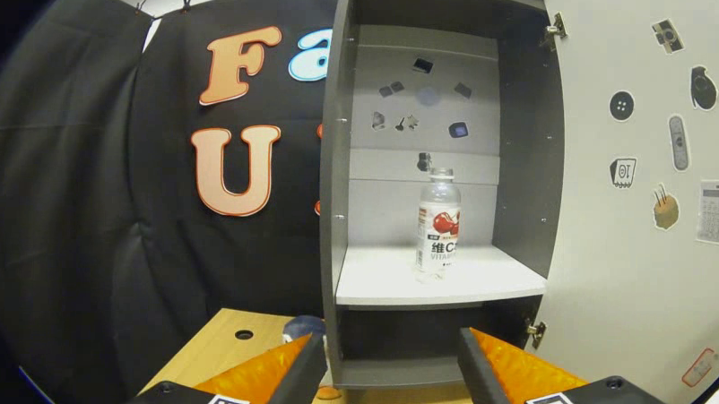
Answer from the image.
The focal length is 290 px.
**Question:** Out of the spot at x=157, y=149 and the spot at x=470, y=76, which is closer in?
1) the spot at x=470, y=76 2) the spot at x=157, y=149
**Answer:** 1

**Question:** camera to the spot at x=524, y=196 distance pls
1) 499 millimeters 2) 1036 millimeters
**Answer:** 1

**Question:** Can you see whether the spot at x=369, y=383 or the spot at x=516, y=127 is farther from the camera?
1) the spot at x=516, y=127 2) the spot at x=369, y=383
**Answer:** 1

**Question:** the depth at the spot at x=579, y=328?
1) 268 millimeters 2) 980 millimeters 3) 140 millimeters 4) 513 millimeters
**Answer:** 1

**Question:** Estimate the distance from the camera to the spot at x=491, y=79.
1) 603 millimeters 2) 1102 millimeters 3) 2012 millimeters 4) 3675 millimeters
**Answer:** 1

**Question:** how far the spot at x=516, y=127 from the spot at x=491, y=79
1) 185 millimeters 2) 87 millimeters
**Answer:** 1

